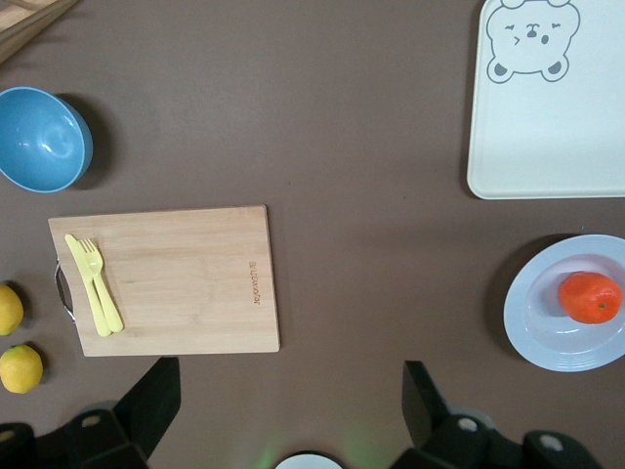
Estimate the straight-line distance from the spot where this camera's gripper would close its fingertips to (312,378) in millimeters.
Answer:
503

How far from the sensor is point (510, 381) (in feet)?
2.050

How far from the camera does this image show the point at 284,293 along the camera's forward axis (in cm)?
59.6

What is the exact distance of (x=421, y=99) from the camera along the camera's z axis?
1.676 ft

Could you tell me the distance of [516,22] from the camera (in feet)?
1.575

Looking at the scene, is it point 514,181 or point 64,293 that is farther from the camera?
point 64,293

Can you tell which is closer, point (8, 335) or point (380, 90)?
point (380, 90)

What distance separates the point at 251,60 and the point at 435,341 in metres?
0.503

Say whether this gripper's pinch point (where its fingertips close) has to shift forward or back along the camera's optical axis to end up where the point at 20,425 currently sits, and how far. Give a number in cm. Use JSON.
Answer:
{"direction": "back", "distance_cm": 6.5}

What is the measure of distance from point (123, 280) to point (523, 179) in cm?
61.5

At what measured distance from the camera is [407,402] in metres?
0.144

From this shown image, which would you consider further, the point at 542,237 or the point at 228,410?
the point at 228,410

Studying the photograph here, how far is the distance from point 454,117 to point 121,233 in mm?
509

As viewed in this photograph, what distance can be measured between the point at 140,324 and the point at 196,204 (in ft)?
0.731

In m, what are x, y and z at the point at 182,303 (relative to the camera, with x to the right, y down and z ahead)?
(-0.210, 0.102, 0.595)

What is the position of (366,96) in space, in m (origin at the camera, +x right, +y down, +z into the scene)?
(0.070, -0.193, 0.513)

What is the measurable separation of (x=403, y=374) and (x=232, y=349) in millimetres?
509

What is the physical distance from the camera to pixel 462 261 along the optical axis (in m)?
0.571

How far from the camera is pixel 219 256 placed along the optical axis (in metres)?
0.570

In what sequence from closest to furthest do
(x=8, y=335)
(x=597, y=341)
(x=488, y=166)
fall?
1. (x=488, y=166)
2. (x=597, y=341)
3. (x=8, y=335)

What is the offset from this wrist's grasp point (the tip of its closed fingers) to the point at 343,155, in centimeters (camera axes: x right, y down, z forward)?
(5.0, -17.9, 37.1)

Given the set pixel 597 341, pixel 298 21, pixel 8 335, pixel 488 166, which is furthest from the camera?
pixel 8 335

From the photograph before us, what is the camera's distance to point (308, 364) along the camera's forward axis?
2.067ft

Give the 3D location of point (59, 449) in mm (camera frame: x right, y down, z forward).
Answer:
(-67, 55, 99)

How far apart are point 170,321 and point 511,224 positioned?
545mm

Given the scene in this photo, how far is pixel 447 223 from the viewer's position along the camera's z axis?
1.825 feet

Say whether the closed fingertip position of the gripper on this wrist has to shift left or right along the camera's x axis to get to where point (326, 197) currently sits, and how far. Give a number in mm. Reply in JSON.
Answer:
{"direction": "right", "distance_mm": 27}
